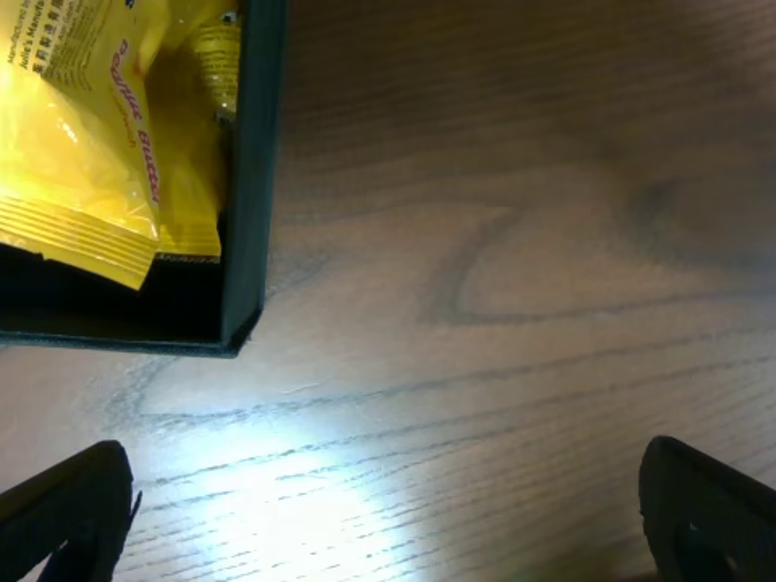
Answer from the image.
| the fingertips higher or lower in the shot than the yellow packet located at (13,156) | lower |
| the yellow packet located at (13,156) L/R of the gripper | left |
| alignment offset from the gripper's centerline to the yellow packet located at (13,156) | left 3.2 in; up 2.0 in |
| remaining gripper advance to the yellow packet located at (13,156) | 1.8 in |
